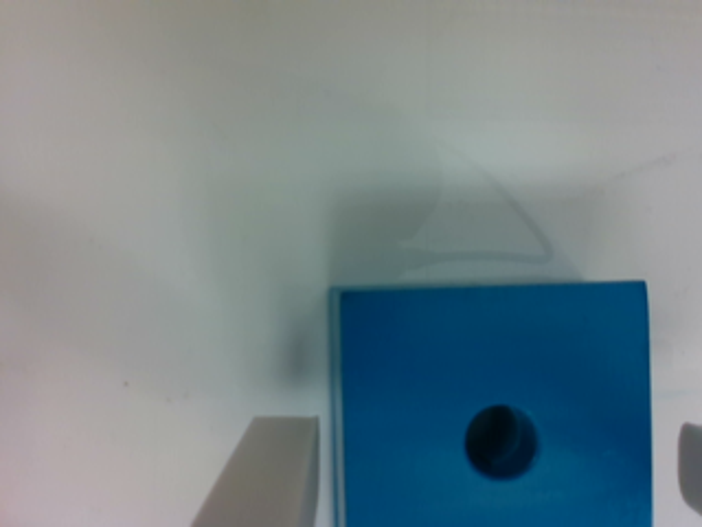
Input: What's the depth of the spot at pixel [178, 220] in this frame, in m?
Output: 0.168 metres
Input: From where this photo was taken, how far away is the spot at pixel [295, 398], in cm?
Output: 17.3 centimetres
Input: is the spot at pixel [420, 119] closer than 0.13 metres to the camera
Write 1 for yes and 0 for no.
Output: 0
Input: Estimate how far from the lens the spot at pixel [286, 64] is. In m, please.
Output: 0.171 metres
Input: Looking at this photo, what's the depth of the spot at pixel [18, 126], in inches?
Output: 6.4 inches
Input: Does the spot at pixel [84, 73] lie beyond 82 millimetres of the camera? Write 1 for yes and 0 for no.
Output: 1
